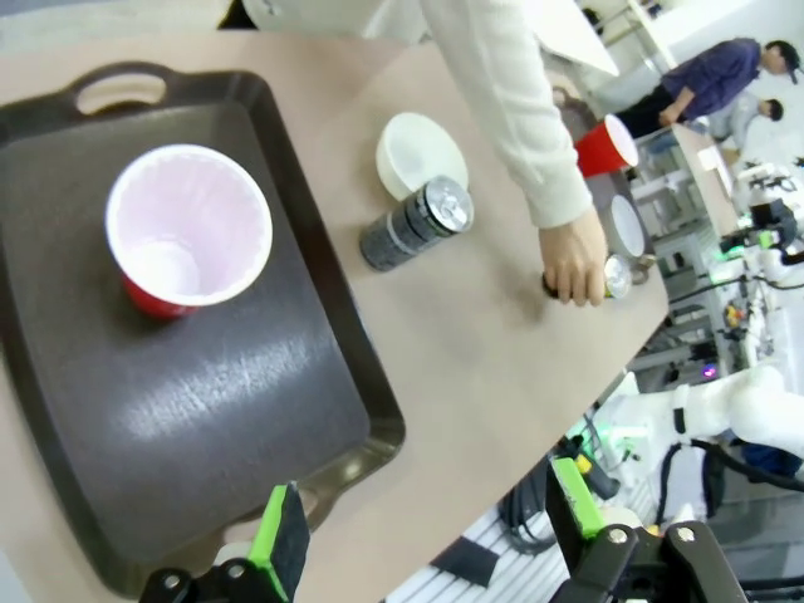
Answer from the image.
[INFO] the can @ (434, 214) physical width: 47 mm
